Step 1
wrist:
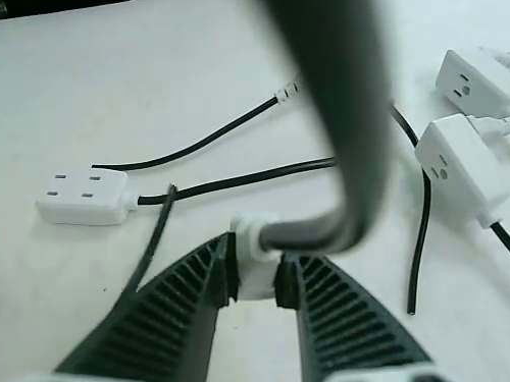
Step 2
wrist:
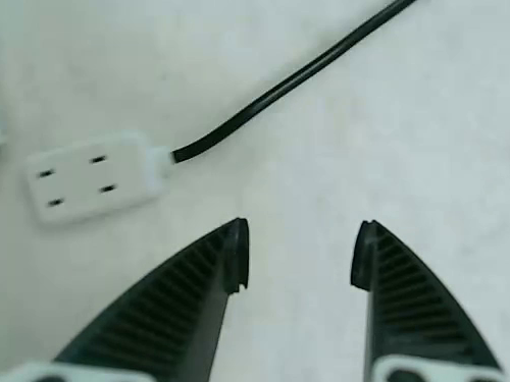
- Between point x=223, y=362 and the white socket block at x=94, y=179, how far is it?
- It's about 0.096 m.
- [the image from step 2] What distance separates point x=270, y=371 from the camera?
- Roughly 0.198 m from the viewpoint.
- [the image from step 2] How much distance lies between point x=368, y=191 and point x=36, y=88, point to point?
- Close to 0.146 m.
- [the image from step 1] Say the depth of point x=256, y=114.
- That's 0.298 m.
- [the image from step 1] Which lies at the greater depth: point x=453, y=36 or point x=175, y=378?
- Farther: point x=453, y=36
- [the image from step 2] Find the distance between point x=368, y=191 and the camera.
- Maybe 0.187 m.
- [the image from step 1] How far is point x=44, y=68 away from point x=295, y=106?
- Best guess: 0.200 m.
